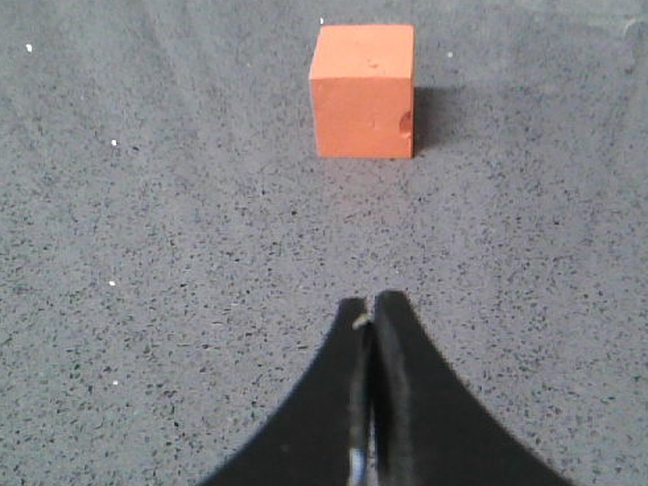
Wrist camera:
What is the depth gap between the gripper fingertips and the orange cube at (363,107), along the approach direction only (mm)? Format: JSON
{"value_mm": 273}

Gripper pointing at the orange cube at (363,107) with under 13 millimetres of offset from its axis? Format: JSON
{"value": false}

